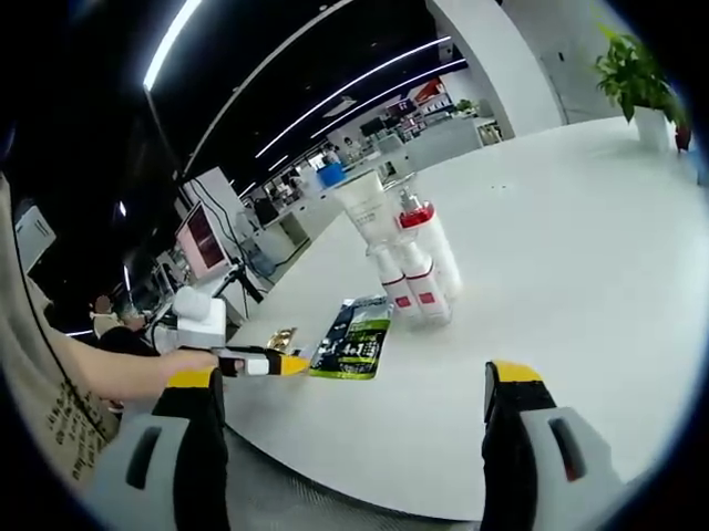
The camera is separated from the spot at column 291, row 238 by 3.882 metres.
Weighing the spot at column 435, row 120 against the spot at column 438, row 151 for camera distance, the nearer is the spot at column 438, row 151.
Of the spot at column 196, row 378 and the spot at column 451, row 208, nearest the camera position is the spot at column 196, row 378.
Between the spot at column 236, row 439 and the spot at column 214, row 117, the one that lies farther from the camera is the spot at column 214, row 117.
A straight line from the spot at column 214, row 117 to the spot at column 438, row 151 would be 3.282 metres long.
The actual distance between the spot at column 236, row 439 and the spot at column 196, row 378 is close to 0.293 metres.
